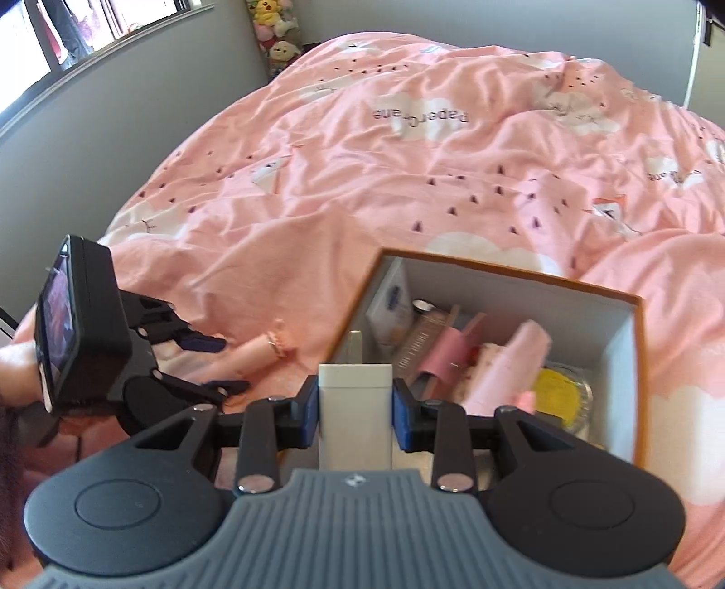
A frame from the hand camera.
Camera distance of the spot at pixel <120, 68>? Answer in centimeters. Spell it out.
Ninety-seven centimetres
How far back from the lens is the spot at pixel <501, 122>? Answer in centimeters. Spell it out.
Fifty centimetres
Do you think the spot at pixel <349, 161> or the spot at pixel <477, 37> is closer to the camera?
The spot at pixel <349, 161>
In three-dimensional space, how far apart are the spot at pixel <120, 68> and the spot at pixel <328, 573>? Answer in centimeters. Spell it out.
One hundred eighty-two centimetres
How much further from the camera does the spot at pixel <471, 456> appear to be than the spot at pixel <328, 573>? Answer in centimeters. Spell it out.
Three centimetres
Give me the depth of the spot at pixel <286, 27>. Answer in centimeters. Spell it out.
One hundred fifty-two centimetres
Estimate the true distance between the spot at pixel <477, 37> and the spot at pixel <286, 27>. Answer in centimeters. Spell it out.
One hundred thirteen centimetres
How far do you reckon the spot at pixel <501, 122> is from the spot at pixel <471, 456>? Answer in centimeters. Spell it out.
Sixty-one centimetres
